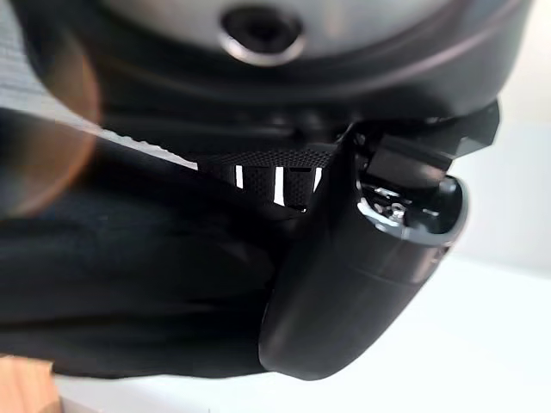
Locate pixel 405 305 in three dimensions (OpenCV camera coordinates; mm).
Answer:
(37, 28, 82)

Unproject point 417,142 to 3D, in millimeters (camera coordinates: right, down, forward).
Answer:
(32, -18, 64)

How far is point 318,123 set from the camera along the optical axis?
62 mm

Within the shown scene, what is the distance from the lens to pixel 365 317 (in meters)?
0.08

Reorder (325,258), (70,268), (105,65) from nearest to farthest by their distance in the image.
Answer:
(105,65)
(325,258)
(70,268)

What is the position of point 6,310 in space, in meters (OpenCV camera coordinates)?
(-0.111, 0.037, 0.100)

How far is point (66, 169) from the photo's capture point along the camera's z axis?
97mm

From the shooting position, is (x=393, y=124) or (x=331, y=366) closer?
(x=393, y=124)

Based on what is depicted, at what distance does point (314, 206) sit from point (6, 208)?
12.1cm

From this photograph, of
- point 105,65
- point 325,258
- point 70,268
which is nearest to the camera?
point 105,65

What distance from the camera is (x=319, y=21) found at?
0.04m

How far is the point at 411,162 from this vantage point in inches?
2.63

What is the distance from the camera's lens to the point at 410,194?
0.235 ft

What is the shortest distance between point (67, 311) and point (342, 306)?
11.4 centimetres

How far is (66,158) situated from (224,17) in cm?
8.3

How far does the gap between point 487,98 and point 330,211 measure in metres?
0.04

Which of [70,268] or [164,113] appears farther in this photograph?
[70,268]

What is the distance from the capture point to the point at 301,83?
5.3cm

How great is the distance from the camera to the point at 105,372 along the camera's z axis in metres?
0.12

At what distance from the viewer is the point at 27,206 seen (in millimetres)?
102

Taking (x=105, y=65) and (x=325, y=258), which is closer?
(x=105, y=65)

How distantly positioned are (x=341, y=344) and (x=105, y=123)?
0.10 m
